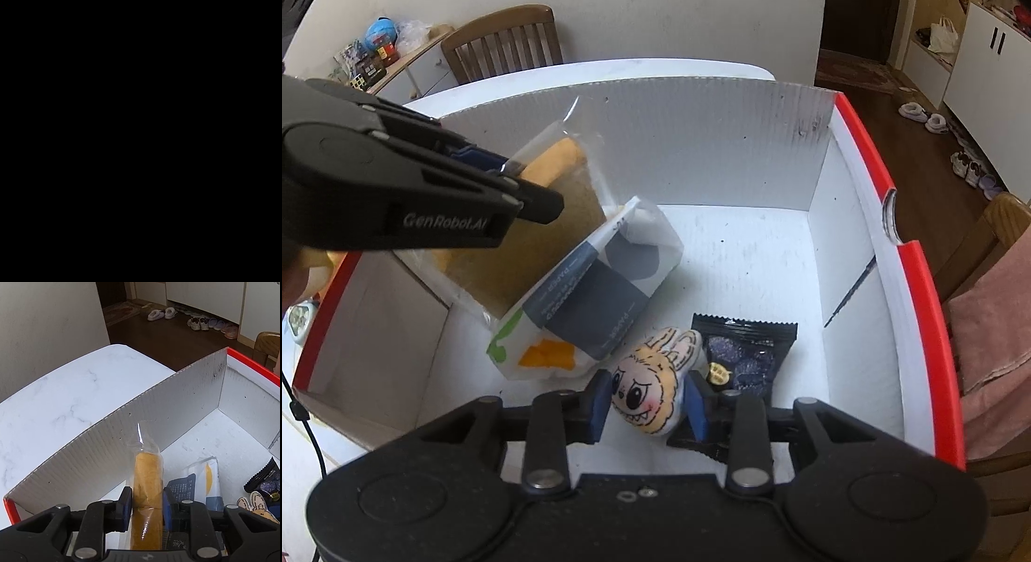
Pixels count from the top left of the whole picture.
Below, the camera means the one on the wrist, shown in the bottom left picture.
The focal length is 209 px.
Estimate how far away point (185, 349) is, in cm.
167.8
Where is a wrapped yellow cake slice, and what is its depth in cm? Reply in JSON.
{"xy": [148, 479], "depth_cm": 14.5}
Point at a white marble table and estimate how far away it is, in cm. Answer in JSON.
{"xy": [24, 413], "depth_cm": 34.6}
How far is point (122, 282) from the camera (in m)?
2.269
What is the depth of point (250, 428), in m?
0.264
